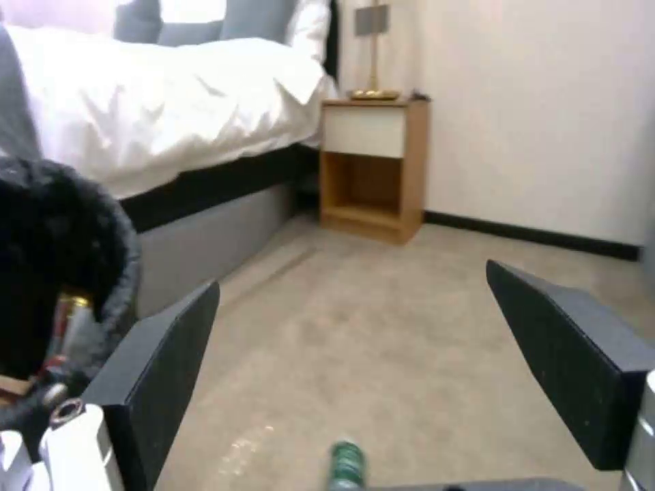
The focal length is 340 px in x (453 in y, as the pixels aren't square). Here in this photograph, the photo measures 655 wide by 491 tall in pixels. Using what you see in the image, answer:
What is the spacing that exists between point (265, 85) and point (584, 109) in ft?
3.915

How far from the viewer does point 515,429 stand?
2.093ft

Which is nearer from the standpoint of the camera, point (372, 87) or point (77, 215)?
point (77, 215)

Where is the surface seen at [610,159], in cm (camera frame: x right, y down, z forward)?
(106.1, -23.3, 125.3)

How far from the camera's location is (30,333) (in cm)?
37.6

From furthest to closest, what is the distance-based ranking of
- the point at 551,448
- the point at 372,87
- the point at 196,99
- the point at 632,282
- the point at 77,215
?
the point at 372,87 > the point at 632,282 > the point at 196,99 > the point at 551,448 > the point at 77,215

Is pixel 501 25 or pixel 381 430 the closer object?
pixel 381 430

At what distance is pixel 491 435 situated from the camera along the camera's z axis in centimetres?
62.6

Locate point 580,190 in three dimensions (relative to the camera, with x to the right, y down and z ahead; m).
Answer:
(1.000, -0.152, 1.321)

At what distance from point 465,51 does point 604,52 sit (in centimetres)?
47.7

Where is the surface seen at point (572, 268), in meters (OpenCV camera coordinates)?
(0.903, 0.073, 1.230)

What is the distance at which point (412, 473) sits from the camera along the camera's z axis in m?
0.562

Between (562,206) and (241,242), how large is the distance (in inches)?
50.52

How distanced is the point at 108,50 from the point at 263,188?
64.3 cm

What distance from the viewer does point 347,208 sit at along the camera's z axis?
1617 mm

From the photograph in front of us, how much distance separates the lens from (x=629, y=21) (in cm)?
115.4

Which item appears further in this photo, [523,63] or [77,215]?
[523,63]

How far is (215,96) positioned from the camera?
100.2cm

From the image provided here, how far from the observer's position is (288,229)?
5.135 ft

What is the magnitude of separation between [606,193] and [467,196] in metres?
0.503

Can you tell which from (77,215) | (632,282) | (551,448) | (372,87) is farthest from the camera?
(372,87)

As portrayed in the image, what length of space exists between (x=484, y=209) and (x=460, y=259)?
0.338m

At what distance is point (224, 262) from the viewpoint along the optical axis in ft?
3.783
